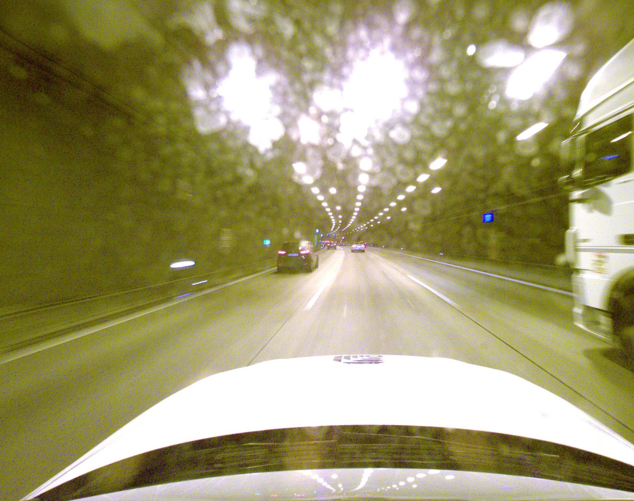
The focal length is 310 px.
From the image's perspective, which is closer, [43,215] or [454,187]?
[43,215]

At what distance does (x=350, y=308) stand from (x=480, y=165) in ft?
34.1

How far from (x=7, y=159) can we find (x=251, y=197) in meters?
13.0

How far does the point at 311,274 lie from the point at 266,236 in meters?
9.18

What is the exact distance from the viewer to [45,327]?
613 centimetres

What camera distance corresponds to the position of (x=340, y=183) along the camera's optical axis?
19033mm

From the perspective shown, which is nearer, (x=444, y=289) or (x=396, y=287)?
(x=444, y=289)

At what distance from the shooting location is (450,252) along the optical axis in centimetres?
2914

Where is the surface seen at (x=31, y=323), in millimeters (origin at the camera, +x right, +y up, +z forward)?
(-5072, -1286, 6270)

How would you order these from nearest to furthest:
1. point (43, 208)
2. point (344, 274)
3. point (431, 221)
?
point (43, 208), point (344, 274), point (431, 221)

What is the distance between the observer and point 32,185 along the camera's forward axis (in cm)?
665

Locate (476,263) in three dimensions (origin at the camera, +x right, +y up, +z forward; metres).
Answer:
(10.11, -0.81, 18.18)

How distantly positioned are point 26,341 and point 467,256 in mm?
24946

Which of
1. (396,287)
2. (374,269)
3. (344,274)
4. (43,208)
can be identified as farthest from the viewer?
(374,269)

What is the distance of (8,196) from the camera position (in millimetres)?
6276

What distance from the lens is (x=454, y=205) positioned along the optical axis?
90.4 ft

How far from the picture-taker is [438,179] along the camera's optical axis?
1635cm

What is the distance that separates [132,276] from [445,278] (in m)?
10.6

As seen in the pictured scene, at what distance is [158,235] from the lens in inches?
415

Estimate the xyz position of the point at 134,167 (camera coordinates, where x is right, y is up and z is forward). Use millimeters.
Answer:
(-5108, 2345, 9356)

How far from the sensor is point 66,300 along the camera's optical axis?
24.7 ft

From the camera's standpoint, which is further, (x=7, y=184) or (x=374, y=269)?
(x=374, y=269)

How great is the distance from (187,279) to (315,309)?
720 cm
